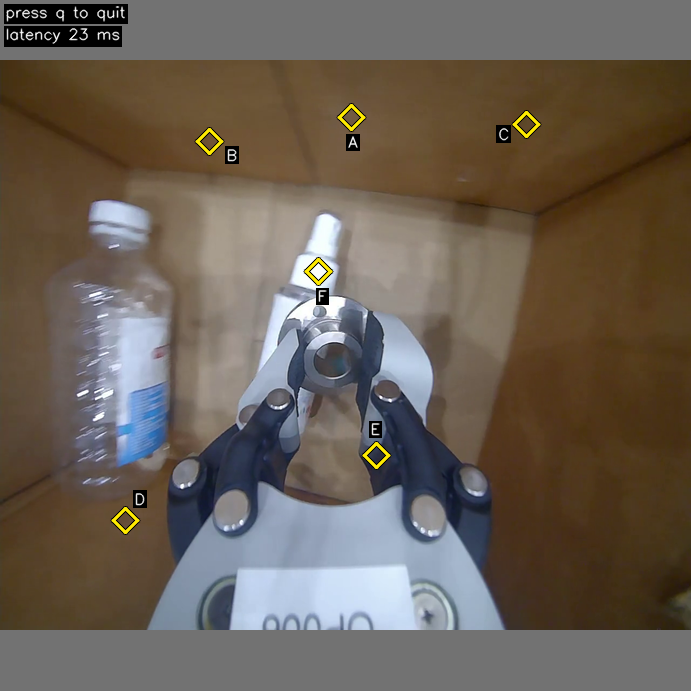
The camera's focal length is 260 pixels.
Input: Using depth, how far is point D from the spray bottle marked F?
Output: around 18.4 centimeters
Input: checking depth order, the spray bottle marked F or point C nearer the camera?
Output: point C
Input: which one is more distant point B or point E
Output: point B
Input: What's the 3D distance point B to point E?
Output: around 17.4 centimeters
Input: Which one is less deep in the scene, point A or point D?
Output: point A
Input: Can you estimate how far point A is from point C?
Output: around 6.7 centimeters
